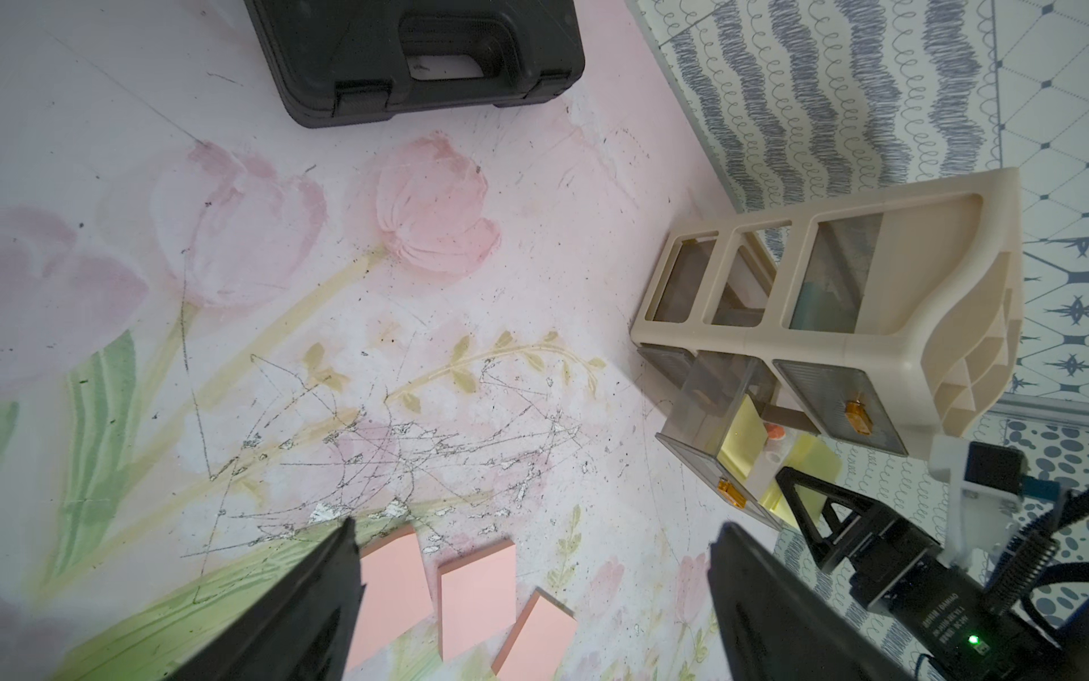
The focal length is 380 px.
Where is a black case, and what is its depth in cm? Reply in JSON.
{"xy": [338, 46], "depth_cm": 21.8}
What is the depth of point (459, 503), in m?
0.349
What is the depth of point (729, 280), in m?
0.417
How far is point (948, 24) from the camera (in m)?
0.351
